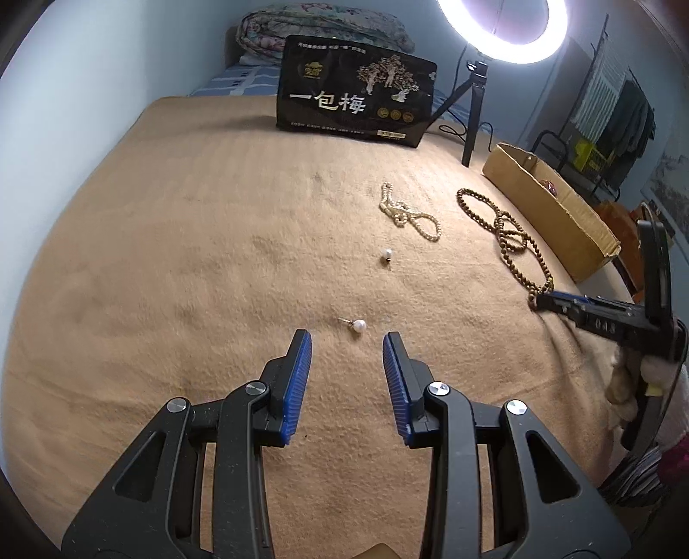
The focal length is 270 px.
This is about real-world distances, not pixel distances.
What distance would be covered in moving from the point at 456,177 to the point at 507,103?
6.431 feet

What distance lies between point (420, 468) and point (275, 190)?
26.4cm

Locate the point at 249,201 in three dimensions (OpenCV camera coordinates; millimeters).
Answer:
(-91, -66, 233)

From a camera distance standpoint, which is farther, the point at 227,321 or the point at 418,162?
the point at 418,162

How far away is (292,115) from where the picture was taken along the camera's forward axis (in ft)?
1.10

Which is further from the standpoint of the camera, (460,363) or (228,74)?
(228,74)

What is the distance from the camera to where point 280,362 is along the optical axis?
96 millimetres

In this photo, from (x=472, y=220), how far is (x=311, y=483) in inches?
11.98

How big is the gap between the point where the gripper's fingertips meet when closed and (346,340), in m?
0.04

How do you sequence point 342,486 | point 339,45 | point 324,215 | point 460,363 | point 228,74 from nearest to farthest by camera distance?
point 342,486, point 460,363, point 324,215, point 339,45, point 228,74

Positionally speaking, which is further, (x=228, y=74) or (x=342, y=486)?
(x=228, y=74)

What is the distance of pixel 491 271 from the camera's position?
0.788 ft

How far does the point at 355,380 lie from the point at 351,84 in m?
0.38

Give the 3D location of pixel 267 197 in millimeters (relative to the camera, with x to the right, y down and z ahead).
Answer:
(-75, -71, 242)

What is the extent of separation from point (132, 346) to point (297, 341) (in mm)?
127

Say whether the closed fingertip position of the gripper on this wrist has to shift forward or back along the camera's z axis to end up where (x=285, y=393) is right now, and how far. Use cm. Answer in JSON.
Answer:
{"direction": "back", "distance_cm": 5.5}

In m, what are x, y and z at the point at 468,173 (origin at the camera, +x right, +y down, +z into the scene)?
(0.203, -0.162, 0.385)

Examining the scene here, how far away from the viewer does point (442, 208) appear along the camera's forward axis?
290 mm

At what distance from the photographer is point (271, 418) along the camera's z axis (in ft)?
0.23

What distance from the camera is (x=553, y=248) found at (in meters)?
0.30

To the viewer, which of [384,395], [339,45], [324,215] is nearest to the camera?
[384,395]

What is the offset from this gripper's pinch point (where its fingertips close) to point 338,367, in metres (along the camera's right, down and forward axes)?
(-0.004, 0.025, 0.028)

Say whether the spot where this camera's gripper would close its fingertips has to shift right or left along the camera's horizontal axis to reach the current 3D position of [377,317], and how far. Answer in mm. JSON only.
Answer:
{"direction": "right", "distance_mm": 23}

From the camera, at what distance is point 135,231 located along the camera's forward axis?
0.602ft

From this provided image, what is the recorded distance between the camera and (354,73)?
1.013ft

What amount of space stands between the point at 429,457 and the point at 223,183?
0.971 ft

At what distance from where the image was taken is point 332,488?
0.363 feet
